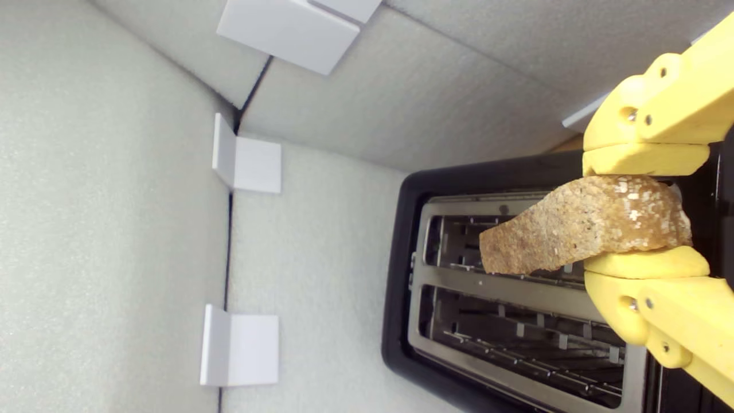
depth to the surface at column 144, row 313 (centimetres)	35
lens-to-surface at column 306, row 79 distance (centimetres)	50
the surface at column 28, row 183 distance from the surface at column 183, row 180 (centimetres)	16
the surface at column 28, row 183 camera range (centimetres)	29
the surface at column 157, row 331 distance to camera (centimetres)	36
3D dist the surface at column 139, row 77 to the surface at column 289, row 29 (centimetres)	16
